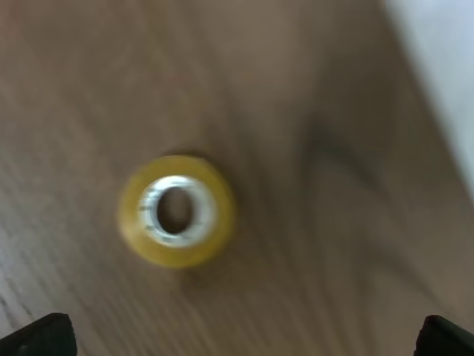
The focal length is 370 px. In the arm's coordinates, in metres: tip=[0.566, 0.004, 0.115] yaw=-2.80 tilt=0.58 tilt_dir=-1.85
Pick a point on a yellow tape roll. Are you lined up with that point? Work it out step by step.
Yellow tape roll: at (177, 250)
Going straight down, the gripper lands at: (171, 272)
Error right in the picture ≈ 0.003 m
Error up in the picture ≈ 0.011 m
Picture right, in the arm's axes = (cos(yaw), sin(yaw)) = (cos(-2.80), sin(-2.80)) = (-0.942, -0.335)
Picture up, in the arm's axes = (-sin(yaw), cos(yaw)) = (0.335, -0.942)
Move = error right · picture right + error up · picture up = 0.003 · (-0.942, -0.335) + 0.011 · (0.335, -0.942) = (0.001, -0.011) m
New position = tip + move = (0.566, 0.004) + (0.001, -0.011) = (0.567, -0.007) m
Distance to move = √(0.001² + (-0.011)²) = 0.011 m
Lined up (within 0.02 m)? 0.011 < 0.02, so yes
